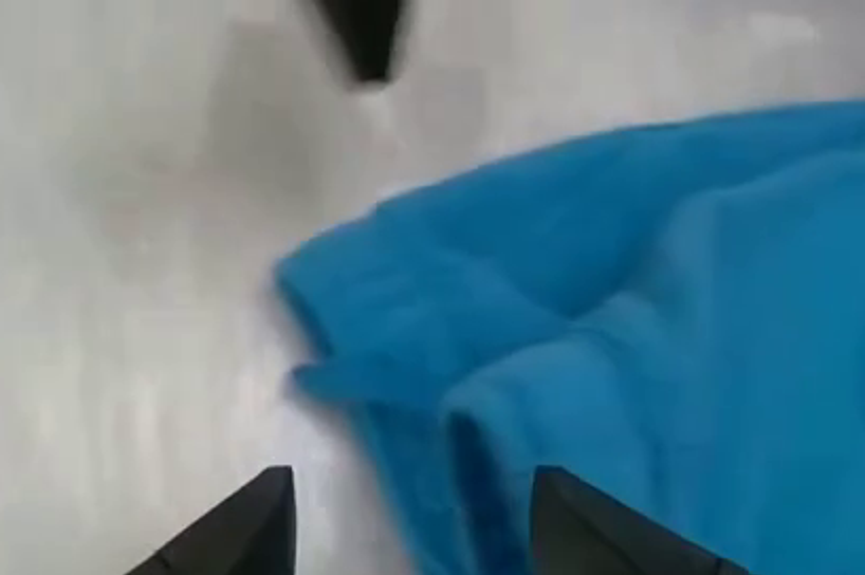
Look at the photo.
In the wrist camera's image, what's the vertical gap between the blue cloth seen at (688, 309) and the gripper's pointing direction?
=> up: 1.2 cm
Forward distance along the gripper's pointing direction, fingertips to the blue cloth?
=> 7.5 cm
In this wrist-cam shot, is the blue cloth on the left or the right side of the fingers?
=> right
